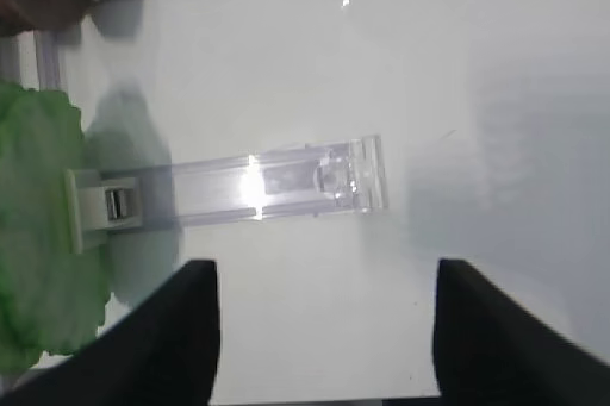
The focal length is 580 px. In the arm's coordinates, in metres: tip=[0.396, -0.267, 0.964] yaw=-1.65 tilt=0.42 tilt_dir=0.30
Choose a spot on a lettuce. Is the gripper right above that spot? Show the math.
Lettuce: at (14, 226)
Going straight down, the gripper lands at: (380, 248)
Error right in the image ≈ -0.130 m
Error up in the image ≈ 0.015 m
Image right, in the arm's axes = (cos(yaw), sin(yaw)) = (cos(-1.65), sin(-1.65)) = (-0.079, -0.997)
Image up, in the arm's axes = (-sin(yaw), cos(yaw)) = (0.997, -0.079)
Move = error right · image right + error up · image up = -0.130 · (-0.079, -0.997) + 0.015 · (0.997, -0.079) = (0.025, 0.128) m
New position = tip + move = (0.396, -0.267) + (0.025, 0.128) = (0.421, -0.139) m
Distance to move = √(0.025² + 0.128²) = 0.130 m
Lined up (within 0.02 m)? 0.130 ≥ 0.02, so no
